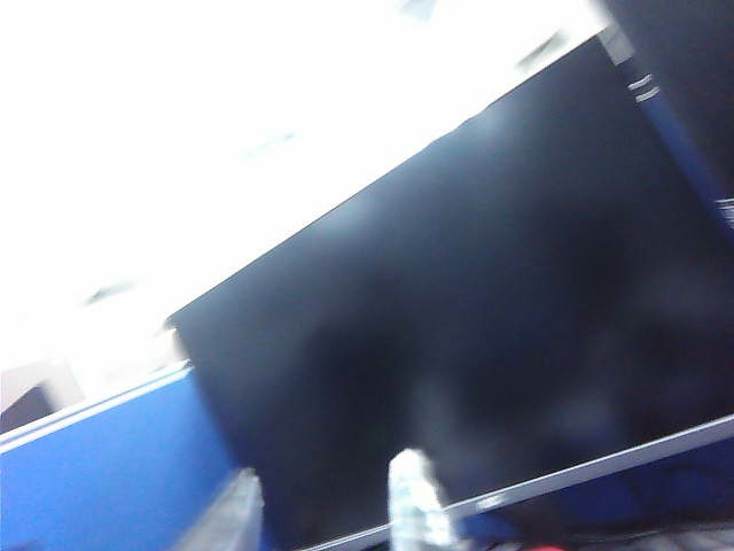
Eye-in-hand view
[request] Nearer to camera: the large black monitor seen at (482, 288), or the point at (184, 130)?
[reply] The large black monitor seen at (482, 288) sits closer.
[request] Nearer to camera: the blue partition seen at (104, 471), or the point at (168, 23)?
[reply] The blue partition seen at (104, 471) sits closer.
[request] Nearer to camera: the point at (481, 237), or the point at (633, 480)?
[reply] The point at (481, 237) sits closer.
[request] How far into the scene is the point at (563, 207), counting from the camera?
[reply] Its depth is about 48.6 cm.
[request] How far away from the viewer does the point at (654, 264) sit?
[reply] About 45.9 cm.
